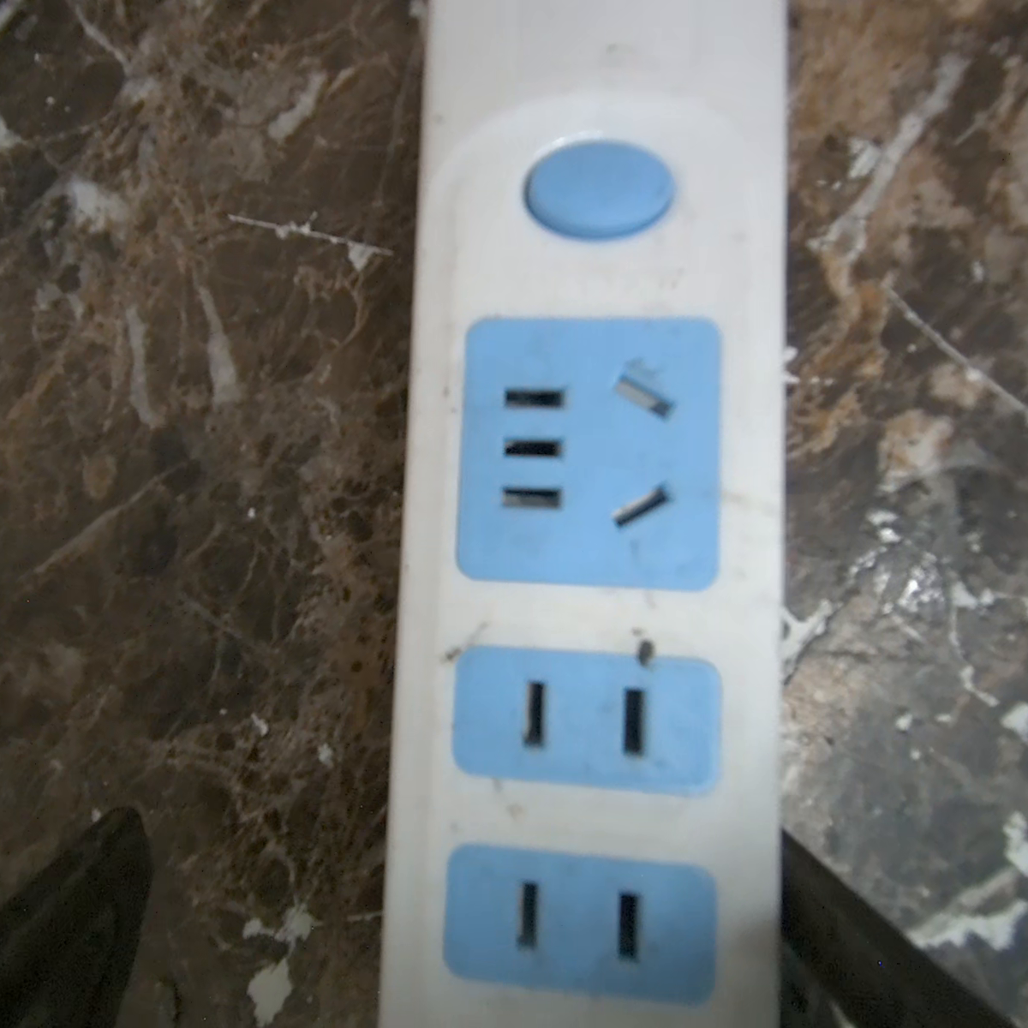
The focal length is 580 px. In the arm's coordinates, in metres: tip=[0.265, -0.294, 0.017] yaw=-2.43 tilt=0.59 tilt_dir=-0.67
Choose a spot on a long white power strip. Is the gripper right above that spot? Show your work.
Long white power strip: at (621, 259)
Where the gripper would land: (429, 846)
Error right in the image ~ 0.030 m
Error up in the image ~ 0.081 m
Image right, in the arm's axes = (cos(yaw), sin(yaw)) = (cos(-2.43), sin(-2.43)) = (-0.757, -0.653)
Image up, in the arm's axes = (-sin(yaw), cos(yaw)) = (0.653, -0.757)
Move = error right * image right + error up * image up = 0.030 * (-0.757, -0.653) + 0.081 * (0.653, -0.757) = (0.030, -0.081) m
Goal = tip + move = (0.265, -0.294) + (0.030, -0.081) = (0.295, -0.375) m
Length of the move = sqrt(0.030**2 + (-0.081)**2) = 0.086 m
Lined up (within 0.02 m)? 0.086 >= 0.02, so no
